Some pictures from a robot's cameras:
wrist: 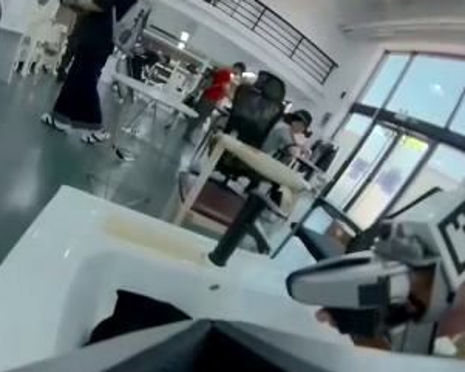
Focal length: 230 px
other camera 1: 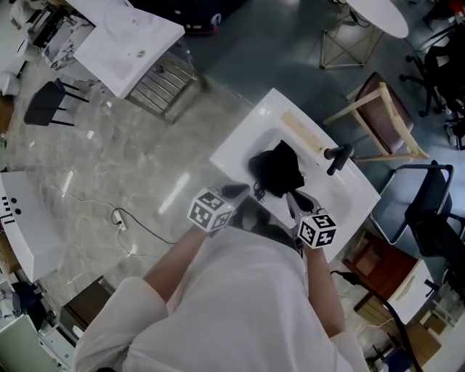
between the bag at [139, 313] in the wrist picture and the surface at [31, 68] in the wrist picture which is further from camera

The surface at [31, 68] in the wrist picture.

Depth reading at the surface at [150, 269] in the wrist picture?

Approximately 39 cm.

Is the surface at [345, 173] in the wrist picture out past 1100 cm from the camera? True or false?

False.

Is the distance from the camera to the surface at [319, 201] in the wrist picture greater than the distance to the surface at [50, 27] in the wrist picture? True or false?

False.

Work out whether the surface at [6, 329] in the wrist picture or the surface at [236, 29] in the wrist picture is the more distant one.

The surface at [236, 29] in the wrist picture.

